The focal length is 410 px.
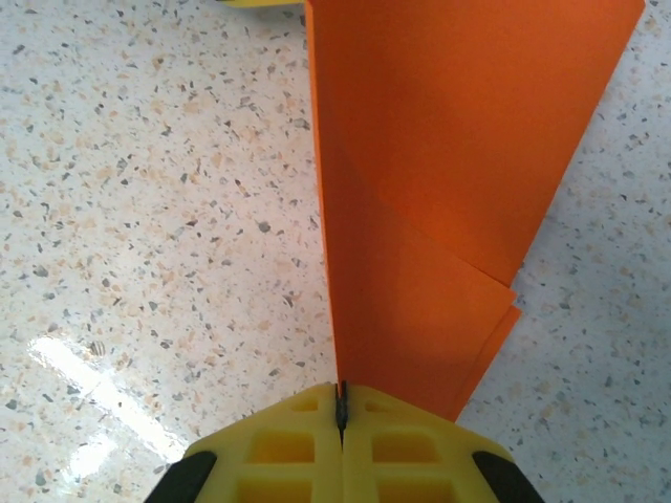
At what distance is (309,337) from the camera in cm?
12.6

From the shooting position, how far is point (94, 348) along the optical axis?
0.123m

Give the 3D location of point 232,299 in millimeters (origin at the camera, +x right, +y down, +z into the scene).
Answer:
(-32, 13, 127)

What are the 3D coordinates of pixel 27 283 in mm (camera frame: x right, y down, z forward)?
(-96, 9, 126)

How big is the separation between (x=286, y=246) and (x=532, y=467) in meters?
0.100

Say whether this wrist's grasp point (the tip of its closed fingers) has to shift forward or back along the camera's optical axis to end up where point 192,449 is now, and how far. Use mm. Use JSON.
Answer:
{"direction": "back", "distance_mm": 30}

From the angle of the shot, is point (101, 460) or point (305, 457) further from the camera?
point (101, 460)

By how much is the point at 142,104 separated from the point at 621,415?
182 mm

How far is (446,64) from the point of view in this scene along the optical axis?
138mm

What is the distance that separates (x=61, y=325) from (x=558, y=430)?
15.5cm

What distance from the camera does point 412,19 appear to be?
13.9 centimetres

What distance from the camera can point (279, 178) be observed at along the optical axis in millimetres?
133

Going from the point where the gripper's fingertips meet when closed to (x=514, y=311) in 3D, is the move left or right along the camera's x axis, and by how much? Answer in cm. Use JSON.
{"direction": "right", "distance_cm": 5.4}

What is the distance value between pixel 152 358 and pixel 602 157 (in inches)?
6.27

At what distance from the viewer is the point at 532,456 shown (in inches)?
4.80

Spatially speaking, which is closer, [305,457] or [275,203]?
[305,457]

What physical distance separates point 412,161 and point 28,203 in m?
0.124

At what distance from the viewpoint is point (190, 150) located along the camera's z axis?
0.439ft

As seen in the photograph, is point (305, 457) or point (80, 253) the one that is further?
point (80, 253)

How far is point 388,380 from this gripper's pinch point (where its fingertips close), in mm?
33

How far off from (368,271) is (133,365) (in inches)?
3.02

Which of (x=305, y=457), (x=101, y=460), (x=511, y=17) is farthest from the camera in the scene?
(x=511, y=17)

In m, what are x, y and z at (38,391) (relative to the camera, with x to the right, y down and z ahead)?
(-0.089, 0.041, 0.121)

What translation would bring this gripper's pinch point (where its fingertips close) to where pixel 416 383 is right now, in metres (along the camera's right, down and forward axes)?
(0.023, 0.004, 0.030)

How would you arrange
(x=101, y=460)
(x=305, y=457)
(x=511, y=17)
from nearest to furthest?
1. (x=305, y=457)
2. (x=101, y=460)
3. (x=511, y=17)

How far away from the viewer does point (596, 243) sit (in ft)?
0.434

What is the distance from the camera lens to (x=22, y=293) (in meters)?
0.125
